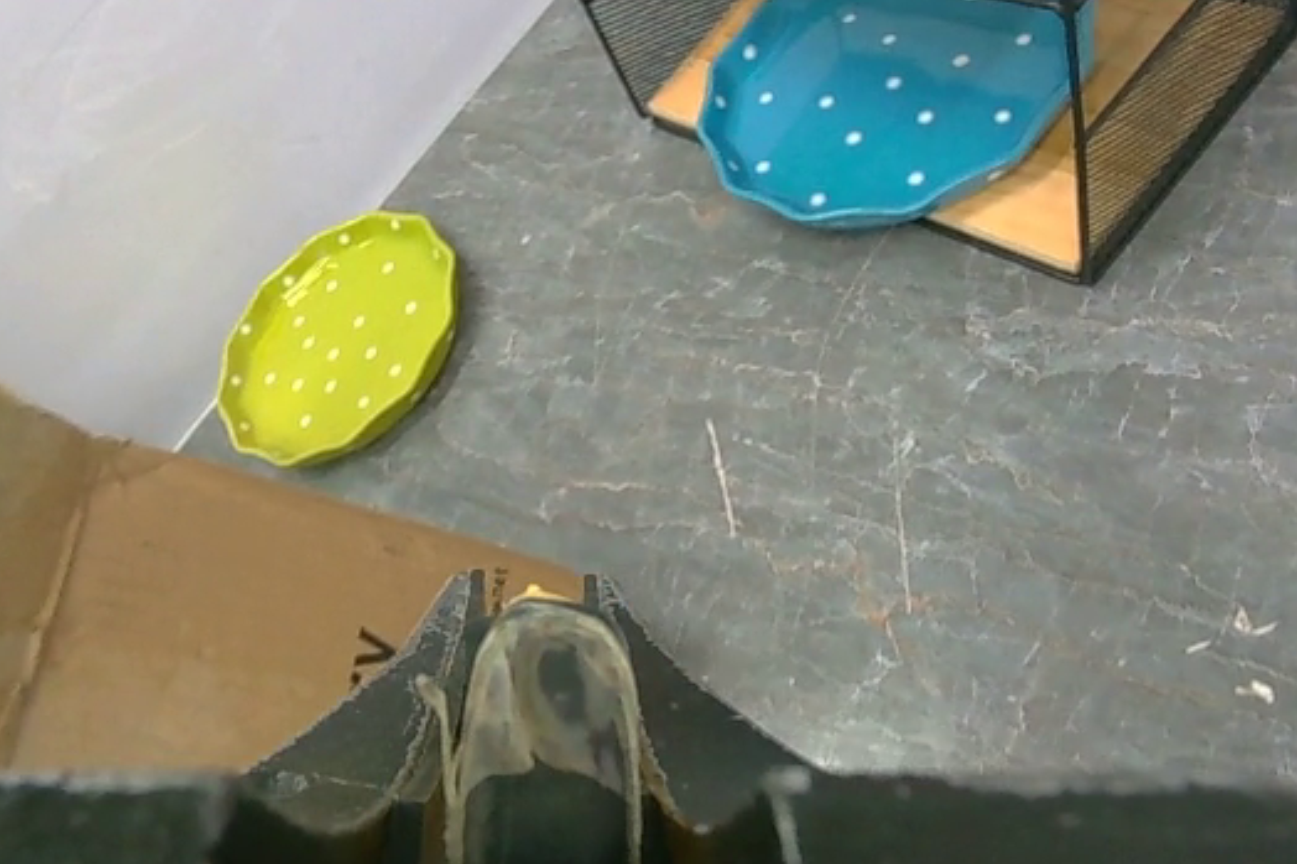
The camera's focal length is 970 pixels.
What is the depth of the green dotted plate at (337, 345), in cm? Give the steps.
Physical size ≈ 19.4 cm
Edge pixels: (236, 446), (442, 240)
Apparent size = √((442 - 236)² + (446 - 240)²) = 291 px
Distance from the camera = focal length · physical size / apparent size = 970 · 19.4 / 291 = 64.7 cm
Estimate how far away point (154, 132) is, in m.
0.668
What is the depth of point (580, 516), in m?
0.511
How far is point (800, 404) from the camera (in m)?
0.477
